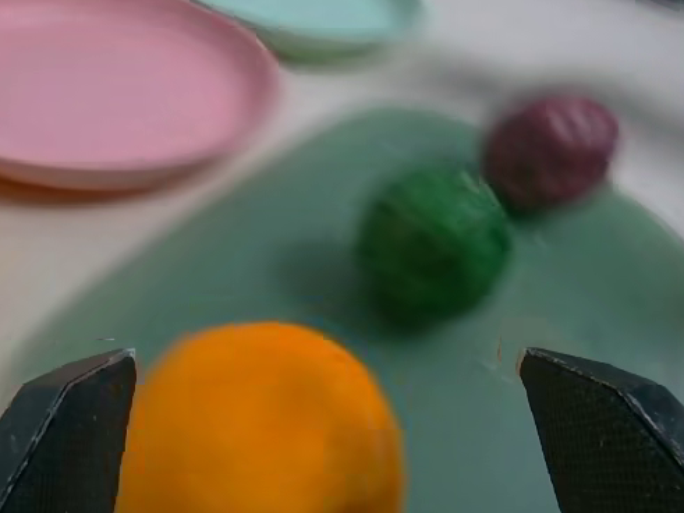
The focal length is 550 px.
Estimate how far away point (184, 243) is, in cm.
23.2
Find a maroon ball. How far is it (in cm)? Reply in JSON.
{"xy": [549, 151], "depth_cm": 23.9}
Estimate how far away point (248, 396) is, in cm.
11.6
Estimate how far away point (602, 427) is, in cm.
7.6
